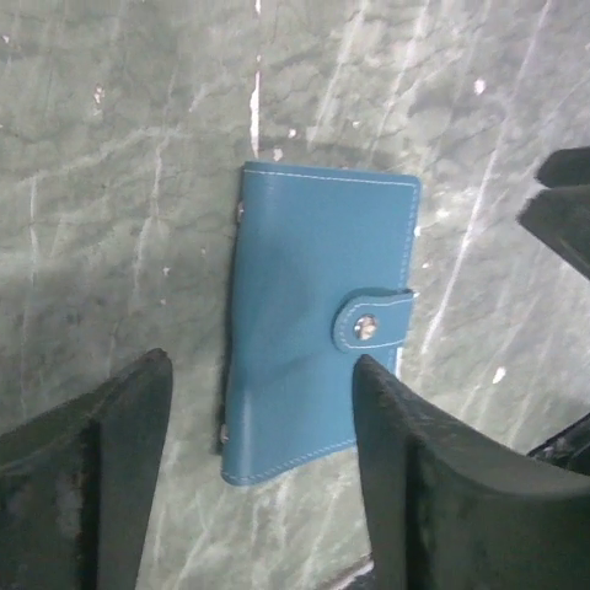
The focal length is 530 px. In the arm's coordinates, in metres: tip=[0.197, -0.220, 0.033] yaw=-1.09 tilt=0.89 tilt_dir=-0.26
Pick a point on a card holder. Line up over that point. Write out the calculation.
Card holder: at (321, 304)
Spot straight below the gripper: (205, 332)
Offset right in the image ≈ 0.031 m
Offset up in the image ≈ 0.008 m
Image right, in the arm's axes = (cos(yaw), sin(yaw)) = (cos(-1.09), sin(-1.09)) = (0.462, -0.887)
Image up, in the arm's axes = (-sin(yaw), cos(yaw)) = (0.887, 0.462)
Move = offset right × image right + offset up × image up = 0.031 × (0.462, -0.887) + 0.008 × (0.887, 0.462) = (0.021, -0.024) m
New position = tip + move = (0.197, -0.220) + (0.021, -0.024) = (0.218, -0.244) m
Distance to move = √(0.021² + (-0.024)²) = 0.032 m
Lined up to begin with (within 0.02 m)? 0.032 ≥ 0.02, so no
